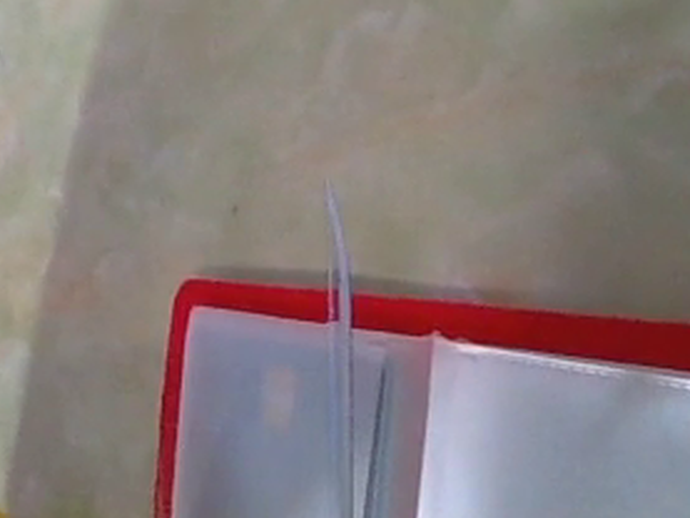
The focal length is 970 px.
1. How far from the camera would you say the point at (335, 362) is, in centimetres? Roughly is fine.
Relative to the camera, the point at (335, 362) sits at a depth of 17 centimetres.
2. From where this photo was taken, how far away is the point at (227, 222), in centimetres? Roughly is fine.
The point at (227, 222) is at a depth of 21 centimetres.
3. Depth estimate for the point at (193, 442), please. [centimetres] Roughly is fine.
In camera coordinates, the point at (193, 442) has a depth of 19 centimetres.
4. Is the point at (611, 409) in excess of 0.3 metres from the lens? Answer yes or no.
no
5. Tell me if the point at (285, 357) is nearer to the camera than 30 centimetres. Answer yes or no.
yes
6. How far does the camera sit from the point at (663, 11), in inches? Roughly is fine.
From the viewpoint of this photo, the point at (663, 11) is 6 inches away.
